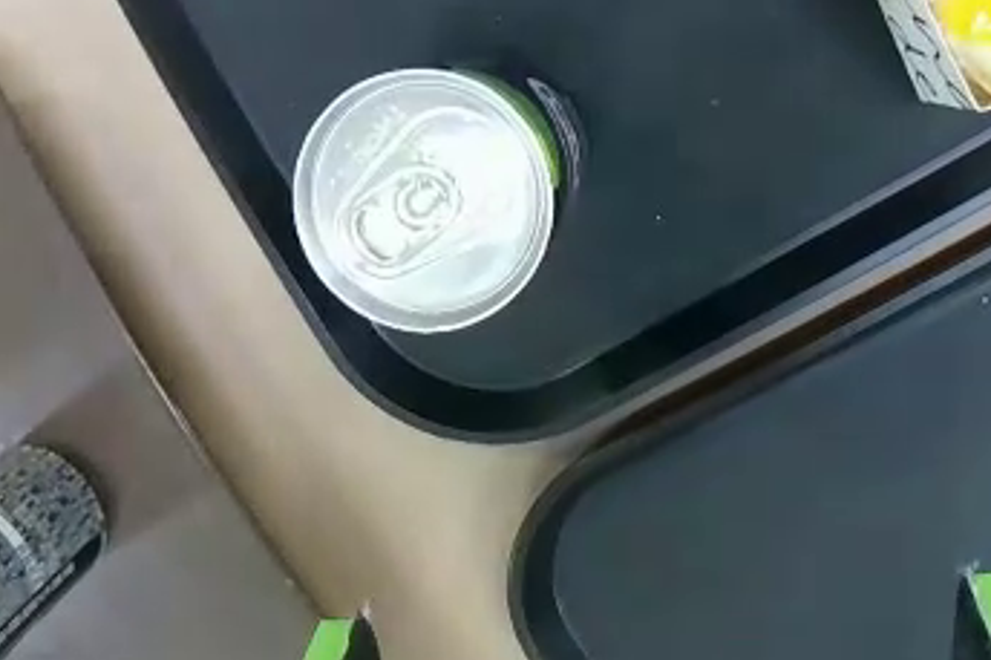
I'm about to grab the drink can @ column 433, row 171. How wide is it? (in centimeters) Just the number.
5.2

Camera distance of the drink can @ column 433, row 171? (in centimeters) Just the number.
19.9

